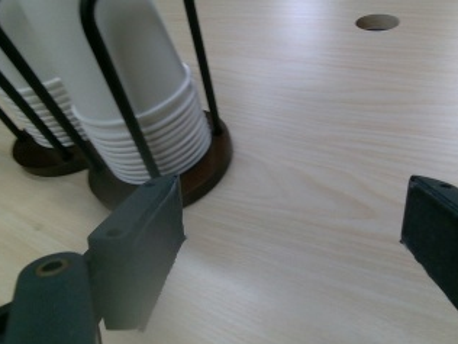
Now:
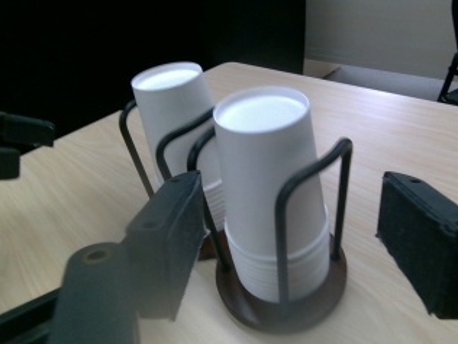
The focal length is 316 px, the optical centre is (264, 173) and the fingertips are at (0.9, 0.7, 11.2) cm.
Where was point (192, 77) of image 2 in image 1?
out of view
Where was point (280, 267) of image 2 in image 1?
[133, 132]
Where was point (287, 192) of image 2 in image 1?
[88, 4]
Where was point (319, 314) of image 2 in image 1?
[200, 184]
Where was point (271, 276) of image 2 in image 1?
[132, 148]
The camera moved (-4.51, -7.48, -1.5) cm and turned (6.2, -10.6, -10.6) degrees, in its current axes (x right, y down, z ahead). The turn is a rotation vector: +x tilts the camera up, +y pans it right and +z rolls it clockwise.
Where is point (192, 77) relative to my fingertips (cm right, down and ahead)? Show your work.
Same point in image 1: out of view, so can't triangulate
Depth by eye ~ 22.8 cm
Right of the camera = (x - centre x) * depth / focal length = (192 - 264) * 22.8 / 316 = -5.2 cm
Down from the camera = (y - centre y) * depth / focal length = (77 - 173) * 22.8 / 316 = -6.9 cm
From the fingertips = (right, down, depth) - fingertips = (-5.2, -6.9, 22.8) - (0.9, 0.7, 11.2) = (-6.1, -7.6, 11.6) cm
Between the fingers? no
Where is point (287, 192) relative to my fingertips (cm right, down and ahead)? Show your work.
Same point in image 1: (88, 4)
Lens distortion: small
With the camera's turn undone = (88, 4) rotated by (-6.2, 10.6, 10.6) degrees = (191, 35)
Parallax in y = 35 - 192 = -157 px
Pixels from centre = 35 - 173 = -138 px
Depth = (focal length * move down - pixels from centre * move ahead) / parallax = (316 * (-7.48) - (-138) * (-1.5)) / (-157) = (-2363.68 - 207) / (-157) = -2570.68 / (-157) = 16.4 cm
Right of the camera = (x - centre x) * depth / focal length = (287 - 264) * 16.4 / 316 = 1.2 cm
Down from the camera = (y - centre y) * depth / focal length = (192 - 173) * 16.4 / 316 = 1.0 cm
From the fingertips = (right, down, depth) - fingertips = (1.2, 1.0, 16.4) - (0.9, 0.7, 11.2) = (0.3, 0.3, 5.2) cm
Between the fingers? no
